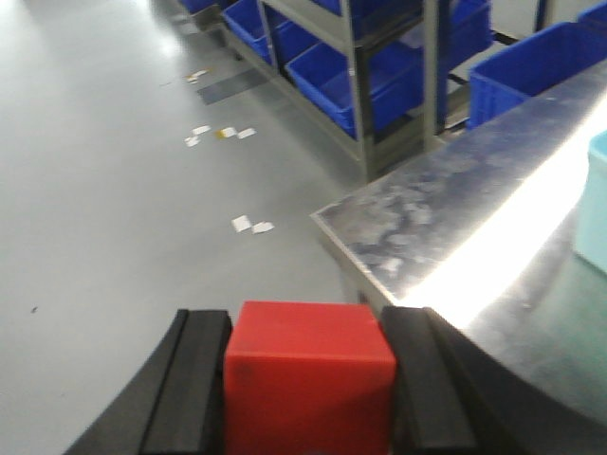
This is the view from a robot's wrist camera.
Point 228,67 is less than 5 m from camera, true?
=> Yep.
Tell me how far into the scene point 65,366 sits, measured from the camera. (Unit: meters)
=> 1.31 m.
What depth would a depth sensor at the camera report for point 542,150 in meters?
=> 0.47 m.
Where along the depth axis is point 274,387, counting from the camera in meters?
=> 0.09 m.
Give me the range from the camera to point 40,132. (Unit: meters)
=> 2.44 m.
